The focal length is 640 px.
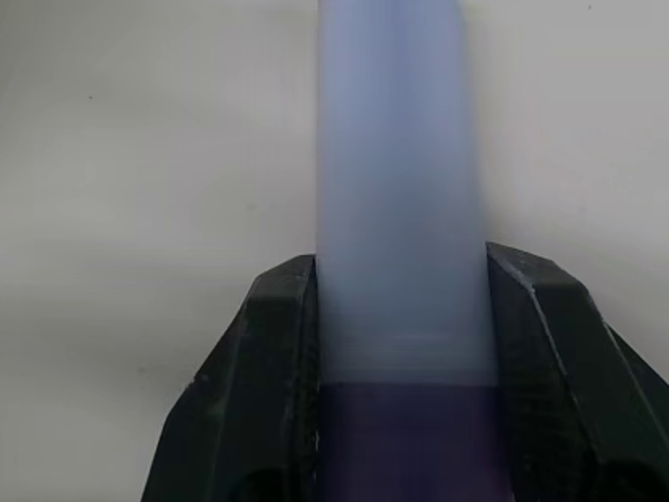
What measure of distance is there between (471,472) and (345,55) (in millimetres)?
65

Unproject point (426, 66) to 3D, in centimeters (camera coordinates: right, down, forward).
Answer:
(1.5, -3.0, 10.2)

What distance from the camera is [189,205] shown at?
10.4 centimetres

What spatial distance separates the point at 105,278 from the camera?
3.86 inches

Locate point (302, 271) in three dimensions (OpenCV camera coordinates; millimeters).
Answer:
(-4, 3, 86)

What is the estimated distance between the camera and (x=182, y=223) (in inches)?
4.06

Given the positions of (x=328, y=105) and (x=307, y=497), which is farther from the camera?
(x=328, y=105)

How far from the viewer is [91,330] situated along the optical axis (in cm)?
9.5

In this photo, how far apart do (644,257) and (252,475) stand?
0.079m

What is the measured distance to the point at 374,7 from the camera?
10.5cm

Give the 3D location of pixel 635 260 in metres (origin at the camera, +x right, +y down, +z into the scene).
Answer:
(0.052, 0.002, 0.109)

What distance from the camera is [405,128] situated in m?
0.097

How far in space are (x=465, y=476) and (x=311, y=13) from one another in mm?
89

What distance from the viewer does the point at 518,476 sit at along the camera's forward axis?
0.076m

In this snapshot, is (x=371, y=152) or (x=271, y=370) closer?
(x=271, y=370)

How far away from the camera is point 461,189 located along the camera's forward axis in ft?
0.310

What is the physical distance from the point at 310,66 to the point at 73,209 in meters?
0.050

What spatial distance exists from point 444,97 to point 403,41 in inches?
0.48

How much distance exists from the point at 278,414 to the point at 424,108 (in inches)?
2.15

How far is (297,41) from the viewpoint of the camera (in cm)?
12.1

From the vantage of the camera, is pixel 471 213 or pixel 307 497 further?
pixel 471 213
